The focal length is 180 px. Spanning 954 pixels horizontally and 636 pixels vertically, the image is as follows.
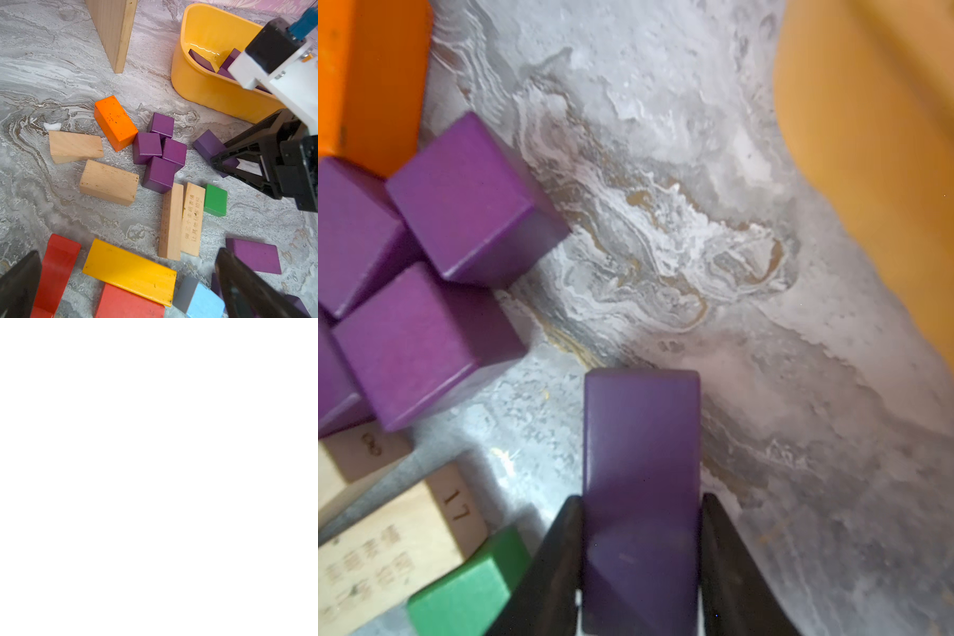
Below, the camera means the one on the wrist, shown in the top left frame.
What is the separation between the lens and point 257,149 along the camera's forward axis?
0.20 metres

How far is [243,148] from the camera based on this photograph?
212 mm

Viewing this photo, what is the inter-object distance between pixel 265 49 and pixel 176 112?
145mm

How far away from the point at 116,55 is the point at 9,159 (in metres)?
0.20

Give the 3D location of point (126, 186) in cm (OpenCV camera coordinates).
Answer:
(-3.7, 2.8, 18.8)

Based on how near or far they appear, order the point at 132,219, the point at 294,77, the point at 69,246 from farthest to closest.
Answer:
1. the point at 132,219
2. the point at 294,77
3. the point at 69,246

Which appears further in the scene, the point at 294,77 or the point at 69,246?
the point at 294,77

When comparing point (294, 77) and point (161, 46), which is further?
point (161, 46)

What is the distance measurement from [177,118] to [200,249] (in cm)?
17.4

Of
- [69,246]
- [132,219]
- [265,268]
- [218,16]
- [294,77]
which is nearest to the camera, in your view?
[69,246]

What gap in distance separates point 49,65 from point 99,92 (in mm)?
86

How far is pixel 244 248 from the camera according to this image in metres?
0.23

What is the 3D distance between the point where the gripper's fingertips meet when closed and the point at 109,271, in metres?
0.09

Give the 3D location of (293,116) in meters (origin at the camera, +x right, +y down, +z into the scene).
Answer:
(0.131, -0.040, 0.203)

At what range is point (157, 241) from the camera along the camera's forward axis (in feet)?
0.68

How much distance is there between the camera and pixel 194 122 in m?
0.30

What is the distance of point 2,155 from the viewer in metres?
0.18

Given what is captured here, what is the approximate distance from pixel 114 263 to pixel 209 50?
38.6 cm

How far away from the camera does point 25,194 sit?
0.17 meters

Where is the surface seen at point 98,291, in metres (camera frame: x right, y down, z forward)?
(-0.060, 0.121, 0.168)

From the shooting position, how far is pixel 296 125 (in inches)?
7.45

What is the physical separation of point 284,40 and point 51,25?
0.33 m

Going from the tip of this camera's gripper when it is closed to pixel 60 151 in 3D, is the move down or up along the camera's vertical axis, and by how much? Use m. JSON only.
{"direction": "up", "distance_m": 0.057}

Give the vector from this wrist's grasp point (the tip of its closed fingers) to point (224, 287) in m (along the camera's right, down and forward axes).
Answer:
(0.048, 0.011, 0.003)

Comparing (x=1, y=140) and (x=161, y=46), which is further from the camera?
(x=161, y=46)

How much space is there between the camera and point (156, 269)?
0.596 feet

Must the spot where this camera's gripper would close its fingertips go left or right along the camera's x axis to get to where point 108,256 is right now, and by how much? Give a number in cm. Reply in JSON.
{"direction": "left", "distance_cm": 3.4}
